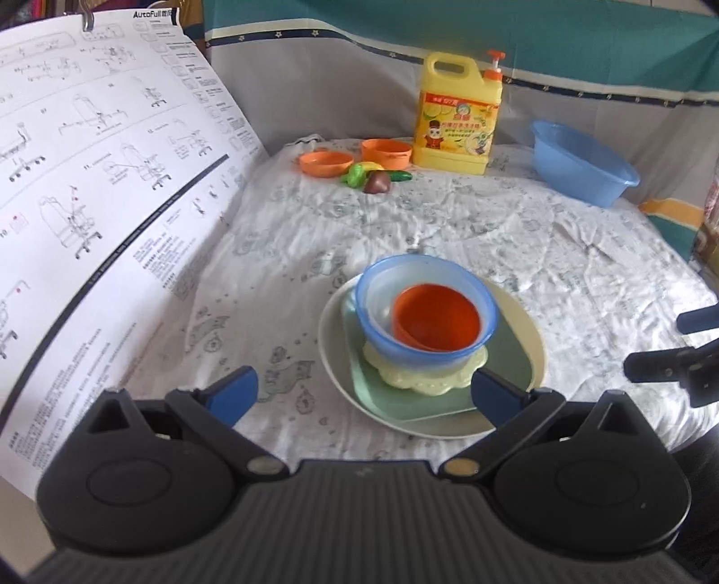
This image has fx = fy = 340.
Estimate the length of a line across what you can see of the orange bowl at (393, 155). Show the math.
True span: about 8.7 cm
Edge pixels: (361, 152), (411, 156)
Apparent span = sqrt((411 - 361)^2 + (156 - 152)^2) = 50 px
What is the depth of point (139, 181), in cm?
33.5
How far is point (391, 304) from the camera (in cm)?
23.8
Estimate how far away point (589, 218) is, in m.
0.510
